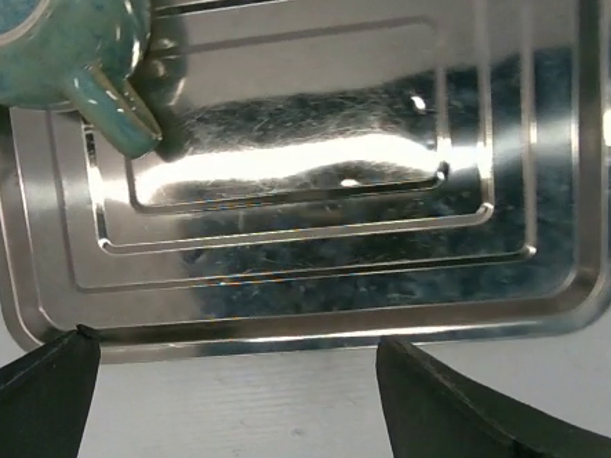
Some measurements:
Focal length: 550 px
[request] aligned with the metal tray near column 395, row 120 within 2 inches? Reply YES or NO.
[reply] NO.
[request] Can you tell me the distance from the gripper's fingers to the teal speckled mug near column 39, row 26?
[reply] The distance separating the teal speckled mug near column 39, row 26 from the fingertips is 6.4 inches.
[request] would 13 inches of forward travel leave the gripper short of the metal tray near column 395, row 120
Reply YES or NO.
[reply] NO.
